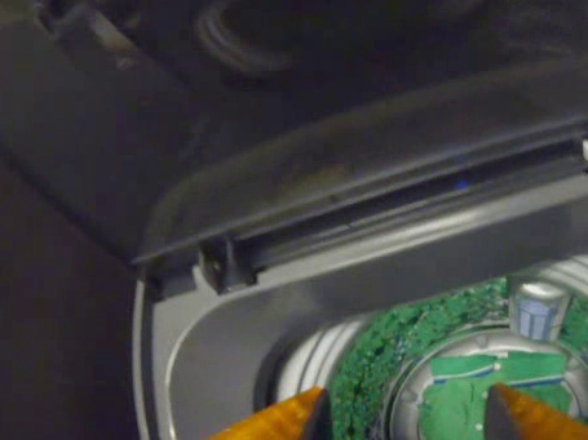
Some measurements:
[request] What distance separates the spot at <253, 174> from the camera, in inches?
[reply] about 7.7 inches
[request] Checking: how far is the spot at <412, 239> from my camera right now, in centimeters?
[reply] about 19.8 centimeters
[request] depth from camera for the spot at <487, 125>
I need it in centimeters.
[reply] about 16.8 centimeters
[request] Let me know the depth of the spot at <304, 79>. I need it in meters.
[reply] about 0.155 meters
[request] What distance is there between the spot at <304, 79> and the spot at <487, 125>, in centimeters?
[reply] about 8.5 centimeters
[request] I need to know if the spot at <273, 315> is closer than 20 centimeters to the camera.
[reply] nope
